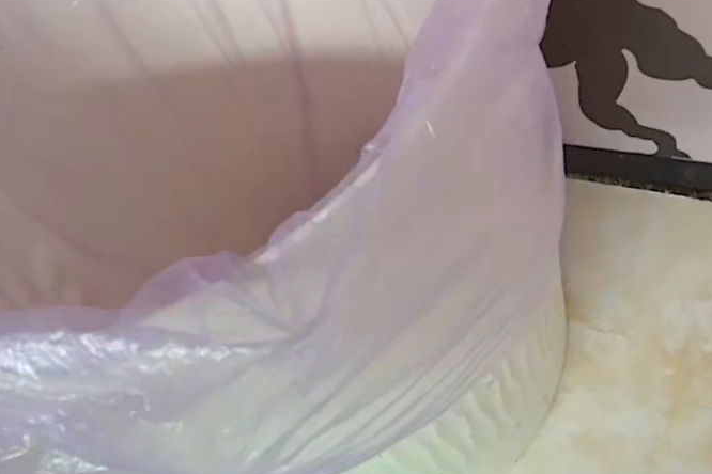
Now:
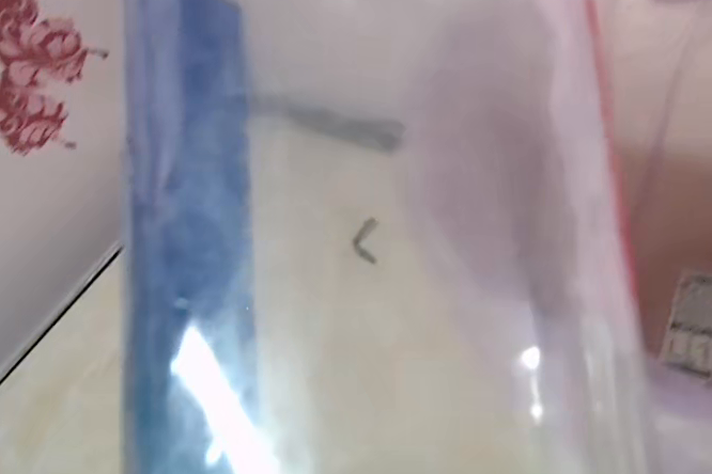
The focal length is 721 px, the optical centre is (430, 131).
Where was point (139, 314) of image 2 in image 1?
moved
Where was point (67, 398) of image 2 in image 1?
out of view
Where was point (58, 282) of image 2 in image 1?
out of view
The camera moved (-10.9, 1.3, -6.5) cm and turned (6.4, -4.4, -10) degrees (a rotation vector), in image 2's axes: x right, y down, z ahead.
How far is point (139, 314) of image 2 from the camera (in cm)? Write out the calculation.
Match in image 1: it moved, so can't triangulate
Depth by eye ≈ 6.4 cm
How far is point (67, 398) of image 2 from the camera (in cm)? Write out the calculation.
Match in image 1: out of view, so can't triangulate
Depth by eye ≈ 60.8 cm
